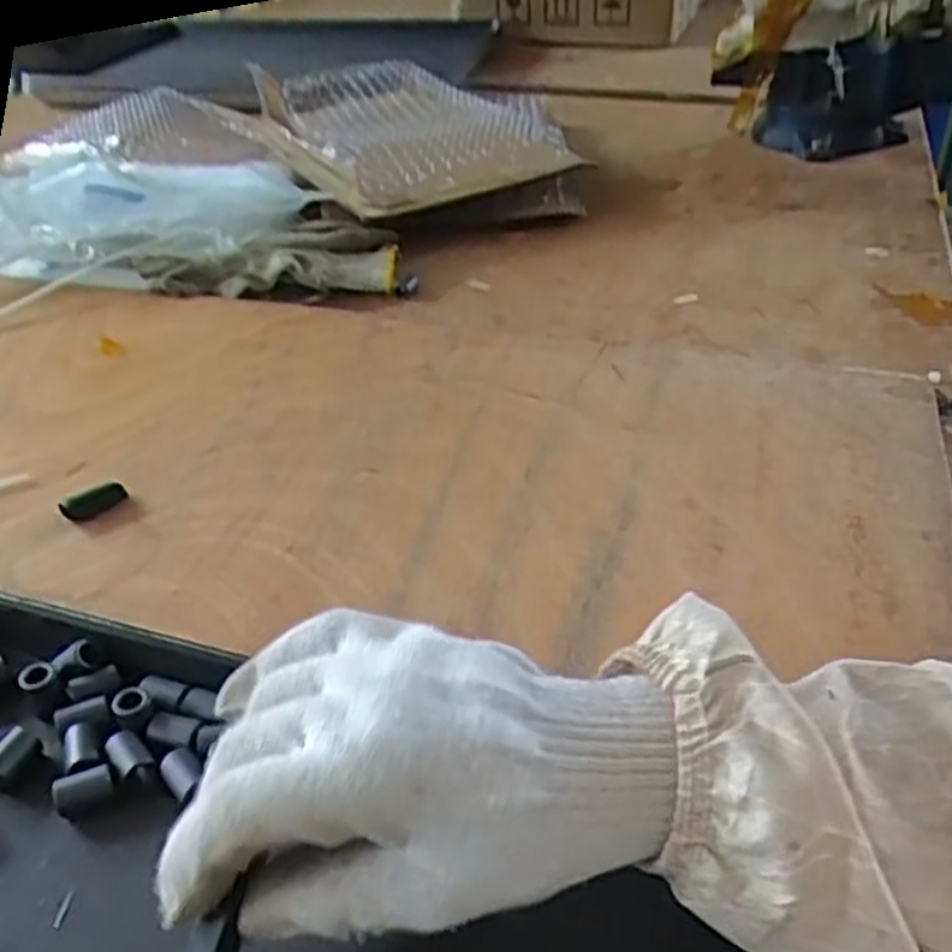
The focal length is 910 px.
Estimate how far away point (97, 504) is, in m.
0.482
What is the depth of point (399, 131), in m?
0.937
